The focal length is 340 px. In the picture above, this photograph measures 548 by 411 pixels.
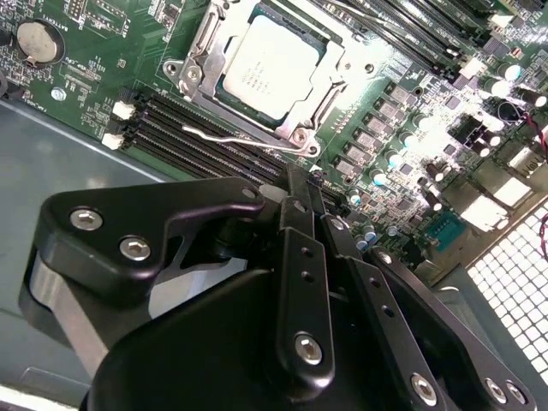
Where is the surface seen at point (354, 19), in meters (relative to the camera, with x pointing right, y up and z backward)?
(0.042, 0.095, -0.173)

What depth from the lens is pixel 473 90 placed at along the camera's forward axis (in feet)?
0.627

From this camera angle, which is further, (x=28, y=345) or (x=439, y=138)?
(x=28, y=345)

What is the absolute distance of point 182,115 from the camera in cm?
19.9

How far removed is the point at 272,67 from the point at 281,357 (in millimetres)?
156

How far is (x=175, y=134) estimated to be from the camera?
20.6 centimetres

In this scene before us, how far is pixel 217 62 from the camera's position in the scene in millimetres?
179

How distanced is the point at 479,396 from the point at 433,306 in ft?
0.092

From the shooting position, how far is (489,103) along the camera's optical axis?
0.638 feet

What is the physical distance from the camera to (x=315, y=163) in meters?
0.216

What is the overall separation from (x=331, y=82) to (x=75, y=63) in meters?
0.143

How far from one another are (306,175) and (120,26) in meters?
0.129

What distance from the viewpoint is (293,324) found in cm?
6.6

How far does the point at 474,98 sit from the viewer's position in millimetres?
194

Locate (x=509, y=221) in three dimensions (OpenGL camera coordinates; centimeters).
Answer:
(13.9, -1.0, -19.7)

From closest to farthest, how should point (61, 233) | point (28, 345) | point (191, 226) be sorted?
point (61, 233), point (191, 226), point (28, 345)

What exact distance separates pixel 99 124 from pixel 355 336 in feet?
0.636

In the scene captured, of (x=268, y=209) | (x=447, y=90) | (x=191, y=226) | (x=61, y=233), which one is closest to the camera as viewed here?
(x=61, y=233)

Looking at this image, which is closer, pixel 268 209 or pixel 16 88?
pixel 268 209

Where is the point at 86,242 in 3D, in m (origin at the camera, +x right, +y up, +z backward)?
(-0.037, -0.008, -0.066)

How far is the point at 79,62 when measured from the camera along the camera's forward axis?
187mm

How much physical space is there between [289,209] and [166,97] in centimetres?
12.3

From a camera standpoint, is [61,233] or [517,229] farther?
[517,229]
